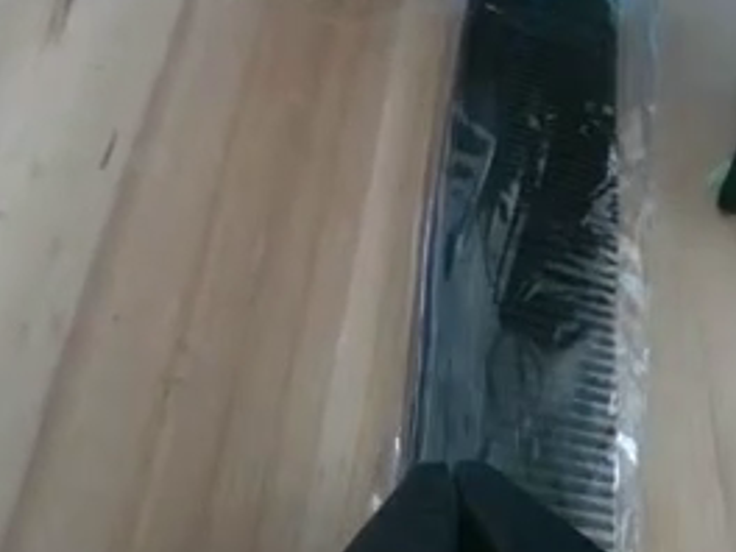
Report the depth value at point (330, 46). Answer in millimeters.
About 150 mm.
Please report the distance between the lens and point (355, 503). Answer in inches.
About 4.5 in.
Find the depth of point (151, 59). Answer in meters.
About 0.137 m.
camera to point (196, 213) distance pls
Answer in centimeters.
About 12.7 cm.
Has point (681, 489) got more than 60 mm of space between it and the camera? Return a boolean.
True
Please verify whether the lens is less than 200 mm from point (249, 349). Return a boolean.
True
